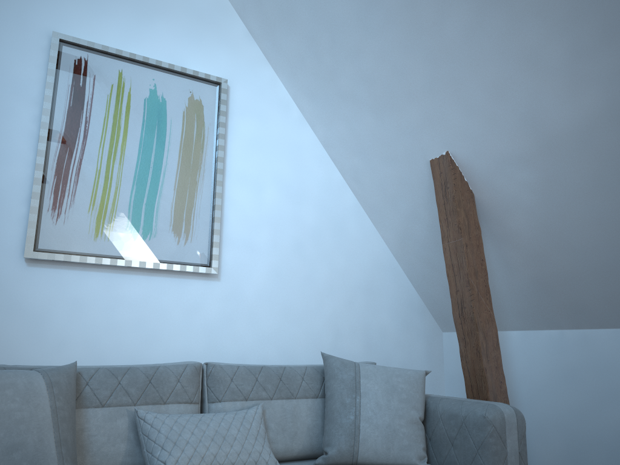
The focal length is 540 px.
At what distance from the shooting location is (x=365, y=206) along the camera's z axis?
11.9ft

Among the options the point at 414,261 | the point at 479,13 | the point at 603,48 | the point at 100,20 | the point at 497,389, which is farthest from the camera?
the point at 414,261

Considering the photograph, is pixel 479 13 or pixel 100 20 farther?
pixel 100 20

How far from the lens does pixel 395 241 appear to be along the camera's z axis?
3.62m

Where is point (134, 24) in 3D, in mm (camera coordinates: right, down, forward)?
(-995, -1180, 3047)

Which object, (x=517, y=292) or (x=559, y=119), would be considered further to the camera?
(x=517, y=292)

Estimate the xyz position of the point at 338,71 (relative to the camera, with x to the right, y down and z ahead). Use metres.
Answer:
(0.17, -0.93, 3.09)

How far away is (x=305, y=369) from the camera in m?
2.55

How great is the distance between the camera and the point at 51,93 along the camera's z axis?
8.91 feet

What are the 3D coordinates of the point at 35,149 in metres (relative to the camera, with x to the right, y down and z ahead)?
(-1.36, -0.41, 2.67)

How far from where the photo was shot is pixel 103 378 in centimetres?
206

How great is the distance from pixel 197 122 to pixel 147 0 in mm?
765

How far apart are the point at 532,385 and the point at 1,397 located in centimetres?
275

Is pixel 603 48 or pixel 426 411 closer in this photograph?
pixel 603 48

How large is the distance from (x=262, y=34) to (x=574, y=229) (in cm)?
214

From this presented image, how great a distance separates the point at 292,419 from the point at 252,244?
115cm

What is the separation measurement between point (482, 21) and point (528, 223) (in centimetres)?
105

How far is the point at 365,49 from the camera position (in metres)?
2.87

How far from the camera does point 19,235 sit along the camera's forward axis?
257cm

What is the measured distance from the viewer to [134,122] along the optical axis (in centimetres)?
292

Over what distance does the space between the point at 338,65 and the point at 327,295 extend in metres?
1.39

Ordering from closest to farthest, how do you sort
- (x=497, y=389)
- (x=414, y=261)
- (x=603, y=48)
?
(x=603, y=48) → (x=497, y=389) → (x=414, y=261)

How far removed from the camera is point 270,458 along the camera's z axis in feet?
6.78
